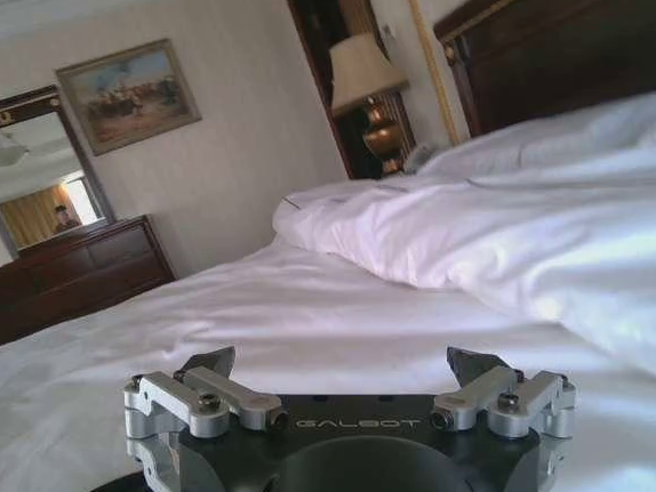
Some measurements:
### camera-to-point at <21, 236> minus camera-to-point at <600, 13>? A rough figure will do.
1.7m

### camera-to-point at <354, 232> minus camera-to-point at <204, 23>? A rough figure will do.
-2.5m

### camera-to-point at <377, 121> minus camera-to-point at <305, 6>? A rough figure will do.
-0.9m

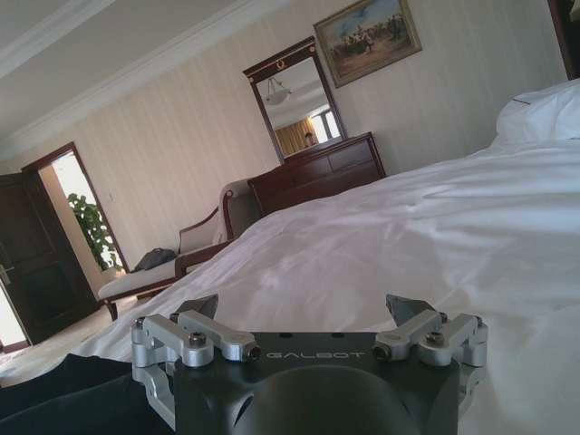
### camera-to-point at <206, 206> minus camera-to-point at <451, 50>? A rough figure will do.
0.9m

